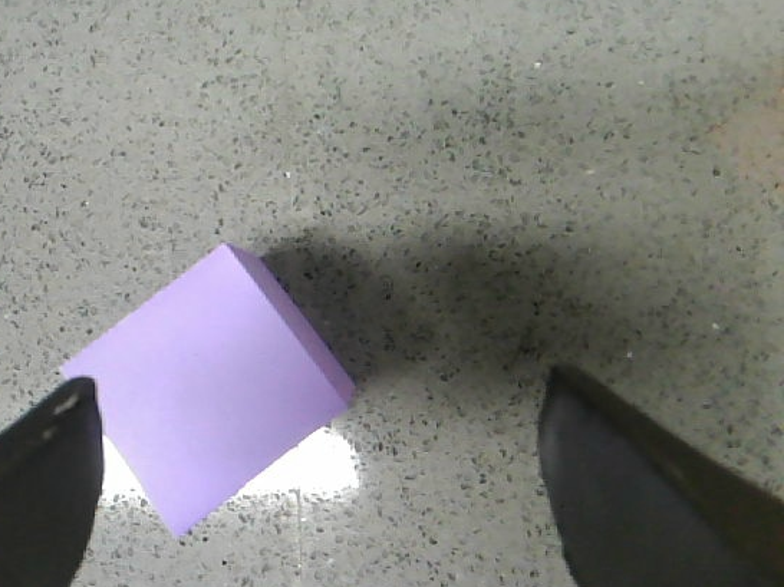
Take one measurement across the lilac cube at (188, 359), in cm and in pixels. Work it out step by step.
True size ≈ 5.7 cm
Opposite edges: (146, 303), (268, 464)
Size in pixels = √((268 - 146)² + (464 - 303)²) = 202 px
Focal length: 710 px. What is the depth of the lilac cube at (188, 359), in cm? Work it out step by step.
Depth = focal length × true size / size in pixels = 710 × 5.7 / 202 = 20.0 cm
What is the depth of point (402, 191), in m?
0.263
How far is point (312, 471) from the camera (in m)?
0.254
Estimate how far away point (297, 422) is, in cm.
19.7
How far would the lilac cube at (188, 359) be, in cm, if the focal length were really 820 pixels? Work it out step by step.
Depth = focal length × true size / size in pixels = 820 × 5.7 / 202 = 23.1 cm
